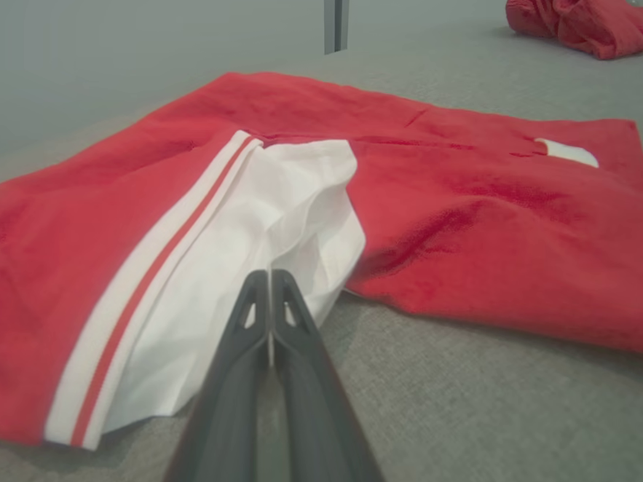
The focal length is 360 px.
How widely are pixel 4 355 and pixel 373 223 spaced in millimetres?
143

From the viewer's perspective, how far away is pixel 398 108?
236 mm

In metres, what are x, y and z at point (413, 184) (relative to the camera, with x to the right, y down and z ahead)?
(0.045, -0.028, 0.185)

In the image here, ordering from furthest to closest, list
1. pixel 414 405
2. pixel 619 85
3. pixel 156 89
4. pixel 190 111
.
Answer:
pixel 156 89 > pixel 619 85 > pixel 190 111 > pixel 414 405

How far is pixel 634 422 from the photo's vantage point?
12.9 cm

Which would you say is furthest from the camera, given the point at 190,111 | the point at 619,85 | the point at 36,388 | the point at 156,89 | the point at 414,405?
the point at 156,89

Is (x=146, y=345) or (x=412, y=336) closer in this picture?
(x=146, y=345)

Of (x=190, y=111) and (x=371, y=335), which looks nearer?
(x=371, y=335)

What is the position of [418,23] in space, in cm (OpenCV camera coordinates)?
(22.3, -50.7, 87.7)

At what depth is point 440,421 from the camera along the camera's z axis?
12.2cm

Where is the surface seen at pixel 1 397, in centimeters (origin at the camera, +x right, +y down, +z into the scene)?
(-10.1, 5.0, 9.8)

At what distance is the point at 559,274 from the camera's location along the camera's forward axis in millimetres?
139

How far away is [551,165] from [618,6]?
0.32 metres

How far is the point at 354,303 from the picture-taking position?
5.86 inches

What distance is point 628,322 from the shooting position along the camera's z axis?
12.7 cm

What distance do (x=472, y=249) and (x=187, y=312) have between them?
4.51 inches

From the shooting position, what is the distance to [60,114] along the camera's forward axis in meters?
0.54

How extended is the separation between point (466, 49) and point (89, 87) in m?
0.55

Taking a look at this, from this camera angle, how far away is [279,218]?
0.462 ft

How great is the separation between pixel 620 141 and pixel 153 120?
10.60 inches

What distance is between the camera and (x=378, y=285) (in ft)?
0.48

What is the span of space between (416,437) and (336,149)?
121mm

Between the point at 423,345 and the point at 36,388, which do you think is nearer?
the point at 36,388
